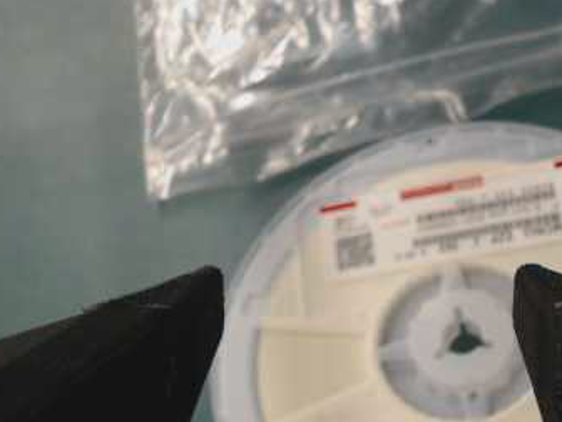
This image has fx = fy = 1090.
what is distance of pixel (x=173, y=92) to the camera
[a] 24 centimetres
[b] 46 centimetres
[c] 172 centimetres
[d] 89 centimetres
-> b
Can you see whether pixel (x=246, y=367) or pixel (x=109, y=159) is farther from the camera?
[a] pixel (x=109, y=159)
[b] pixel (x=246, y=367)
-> a
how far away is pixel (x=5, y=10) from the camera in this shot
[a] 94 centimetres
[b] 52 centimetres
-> b
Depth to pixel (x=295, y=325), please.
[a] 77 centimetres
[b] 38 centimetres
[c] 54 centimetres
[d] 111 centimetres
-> b
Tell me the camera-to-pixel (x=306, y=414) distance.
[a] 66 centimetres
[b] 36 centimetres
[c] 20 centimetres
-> b
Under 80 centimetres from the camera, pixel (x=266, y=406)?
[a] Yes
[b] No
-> a
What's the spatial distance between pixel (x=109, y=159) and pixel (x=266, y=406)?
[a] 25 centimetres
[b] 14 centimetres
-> b
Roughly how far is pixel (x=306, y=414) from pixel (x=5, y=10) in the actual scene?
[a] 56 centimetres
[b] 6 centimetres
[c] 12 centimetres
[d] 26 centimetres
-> d
